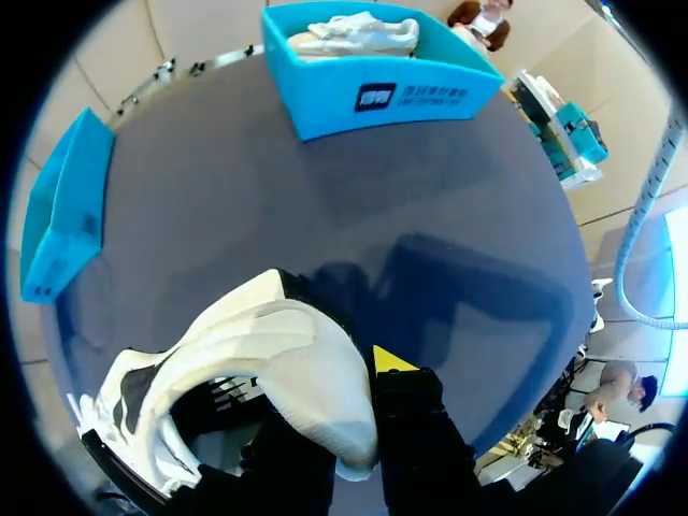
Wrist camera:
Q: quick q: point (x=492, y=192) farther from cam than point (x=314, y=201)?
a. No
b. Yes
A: b
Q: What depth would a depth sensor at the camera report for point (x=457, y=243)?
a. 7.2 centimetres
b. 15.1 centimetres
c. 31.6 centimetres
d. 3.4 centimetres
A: c
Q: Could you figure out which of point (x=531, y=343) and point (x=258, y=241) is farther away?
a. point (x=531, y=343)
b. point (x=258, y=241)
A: a
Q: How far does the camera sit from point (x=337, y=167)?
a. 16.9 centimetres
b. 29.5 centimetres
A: b
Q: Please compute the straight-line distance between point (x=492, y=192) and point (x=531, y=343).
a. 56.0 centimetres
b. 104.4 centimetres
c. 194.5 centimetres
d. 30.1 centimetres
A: d
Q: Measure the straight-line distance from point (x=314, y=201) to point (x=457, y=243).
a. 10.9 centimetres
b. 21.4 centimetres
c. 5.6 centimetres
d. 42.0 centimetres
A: b
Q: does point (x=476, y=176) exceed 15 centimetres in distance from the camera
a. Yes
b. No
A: a
